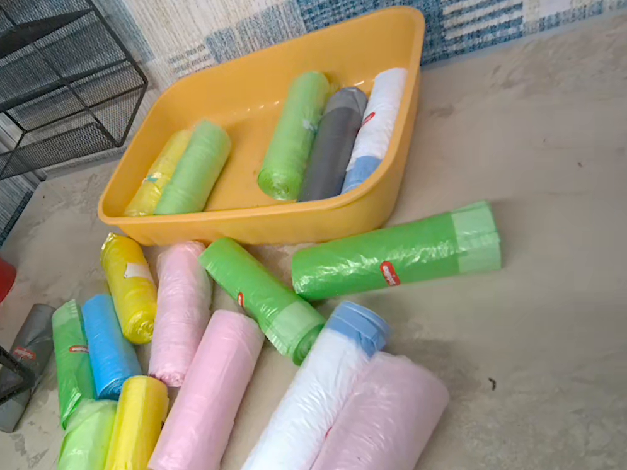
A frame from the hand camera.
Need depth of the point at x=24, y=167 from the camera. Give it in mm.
606
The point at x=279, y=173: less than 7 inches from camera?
No
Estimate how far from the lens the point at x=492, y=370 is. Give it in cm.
31.6
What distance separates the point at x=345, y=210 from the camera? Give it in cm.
36.2
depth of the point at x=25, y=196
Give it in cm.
78.7
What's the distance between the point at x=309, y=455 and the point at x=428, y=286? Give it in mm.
159
